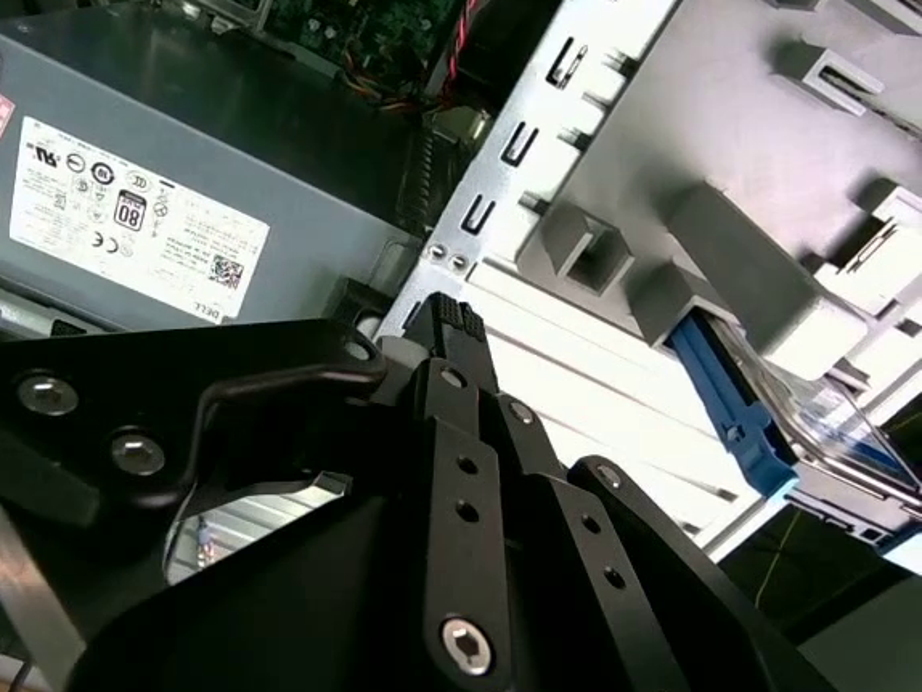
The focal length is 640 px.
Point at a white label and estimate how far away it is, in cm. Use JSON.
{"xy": [98, 212], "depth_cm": 20.1}
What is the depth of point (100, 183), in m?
0.196
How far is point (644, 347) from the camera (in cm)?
40.1
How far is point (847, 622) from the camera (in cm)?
172.9
